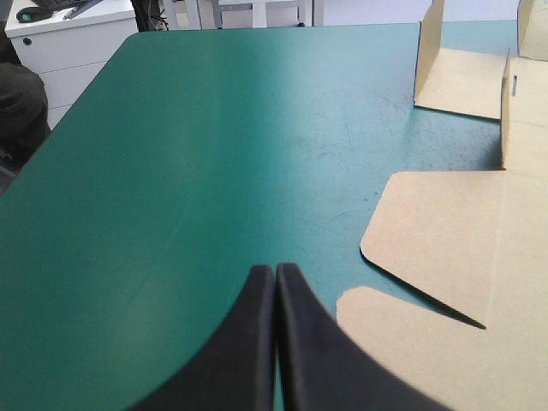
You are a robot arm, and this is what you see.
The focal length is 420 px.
Find any box and give the pixel. Answer: (454, 248)
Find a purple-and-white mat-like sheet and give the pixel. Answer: There isn't a purple-and-white mat-like sheet in this view.
